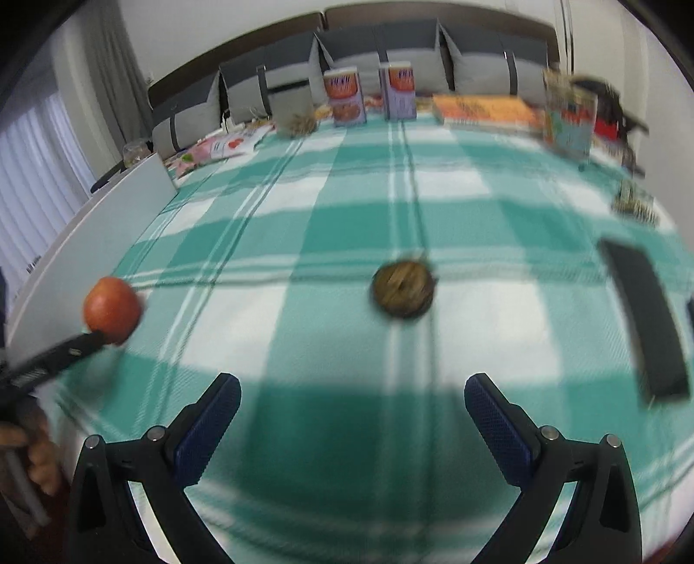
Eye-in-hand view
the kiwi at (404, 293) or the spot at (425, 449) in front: the spot at (425, 449)
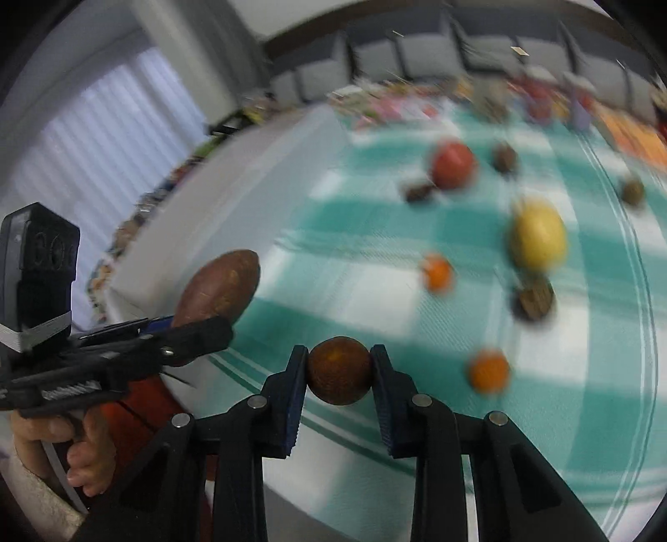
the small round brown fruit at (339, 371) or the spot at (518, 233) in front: the small round brown fruit at (339, 371)
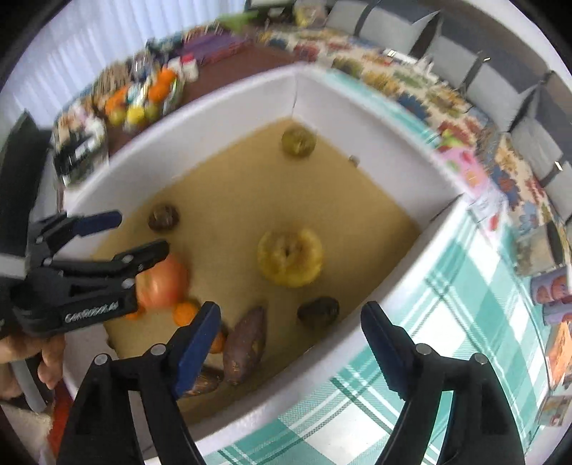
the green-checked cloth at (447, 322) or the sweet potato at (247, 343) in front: the sweet potato
